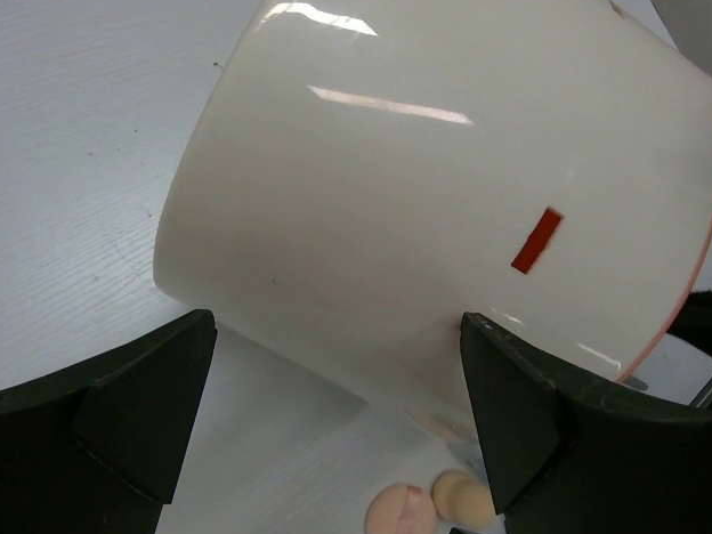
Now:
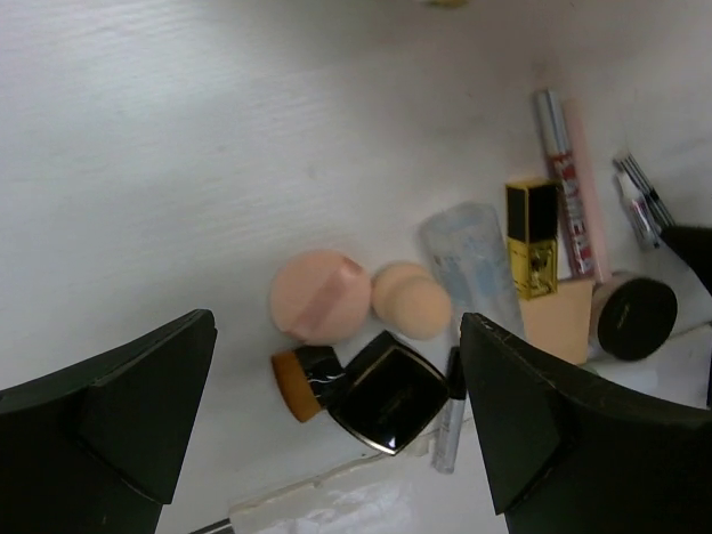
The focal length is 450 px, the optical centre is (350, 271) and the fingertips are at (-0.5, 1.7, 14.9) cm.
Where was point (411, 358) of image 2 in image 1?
out of view
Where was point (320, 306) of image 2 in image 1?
[404, 531]
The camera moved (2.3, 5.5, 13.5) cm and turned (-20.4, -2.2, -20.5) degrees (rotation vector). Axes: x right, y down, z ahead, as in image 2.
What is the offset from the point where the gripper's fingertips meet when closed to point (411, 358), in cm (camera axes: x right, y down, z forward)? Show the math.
Same point in image 1: out of view, so can't triangulate
Depth ≈ 27.7 cm
Right of the camera = (x - centre x) * depth / focal length = (411 - 350) * 27.7 / 450 = 3.8 cm
Down from the camera = (y - centre y) * depth / focal length = (358 - 271) * 27.7 / 450 = 5.4 cm
Offset = (right, down, depth) - fingertips = (3.8, 5.4, 27.7) - (-0.5, 1.7, 14.9) = (4.3, 3.7, 12.8) cm
Is that point where the fingertips would close? no
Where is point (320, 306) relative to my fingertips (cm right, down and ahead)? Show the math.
Same point in image 1: (404, 531)
Lens distortion: too large to triangulate
Depth ≈ 25.9 cm
Right of the camera = (x - centre x) * depth / focal length = (320 - 350) * 25.9 / 450 = -1.7 cm
Down from the camera = (y - centre y) * depth / focal length = (306 - 271) * 25.9 / 450 = 2.0 cm
Offset = (right, down, depth) - fingertips = (-1.7, 2.0, 25.9) - (-0.5, 1.7, 14.9) = (-1.2, 0.3, 11.0) cm
Is that point where the fingertips would close? no
